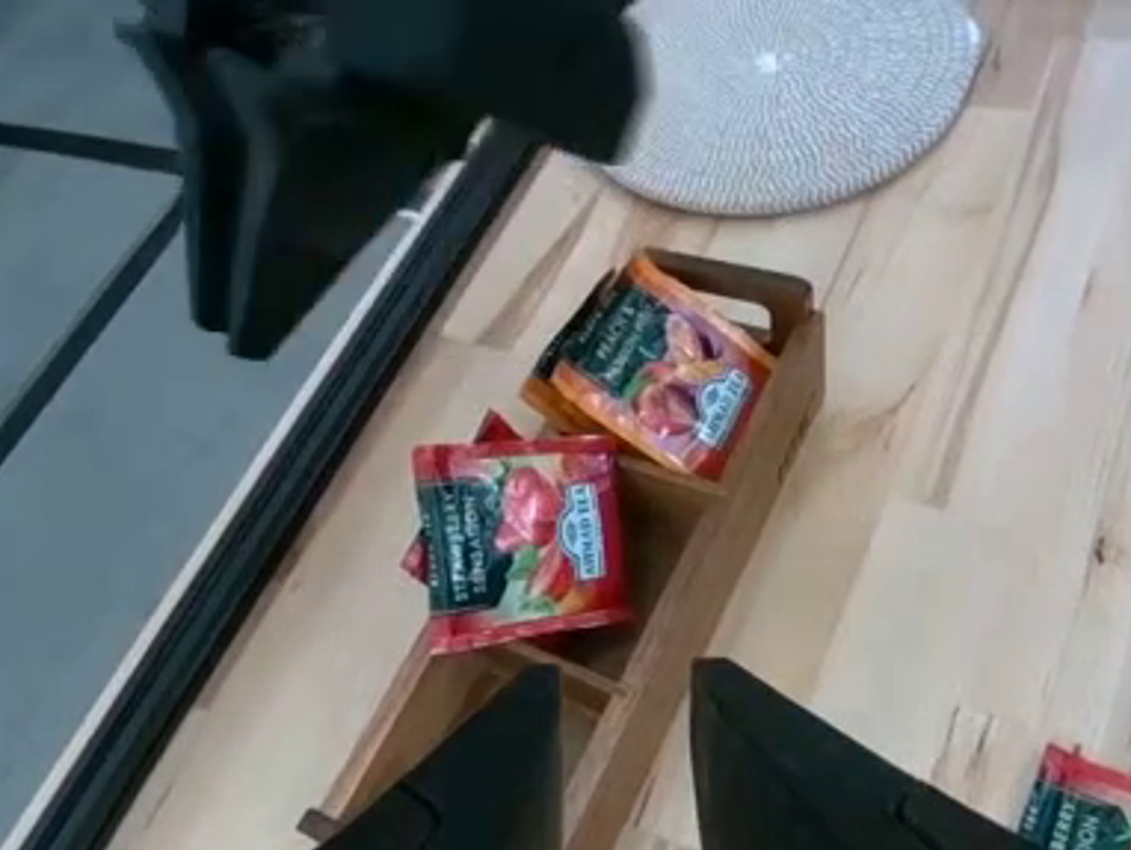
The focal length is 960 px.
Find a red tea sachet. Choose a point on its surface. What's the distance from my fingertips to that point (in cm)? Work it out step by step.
Where the fingertips would meet: at (633, 710), depth ≈ 11.0 cm
Red tea sachet: at (516, 493), depth ≈ 31.6 cm
Ahead = object depth − fingertip depth = 31.6 − 11.0 = 20.6 cm
Right of the fingertips ≈ -1.9 cm
Down from the fingertips ≈ -3.5 cm
Total distance = √(ahead² + right² + down²) = √(20.6² + (-1.9)² + (-3.5)²) = 21.0 cm
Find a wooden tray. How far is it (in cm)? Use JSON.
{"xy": [694, 519], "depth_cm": 33.6}
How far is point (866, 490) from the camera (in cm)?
36.2
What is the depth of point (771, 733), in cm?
8.4
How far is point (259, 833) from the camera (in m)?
0.358
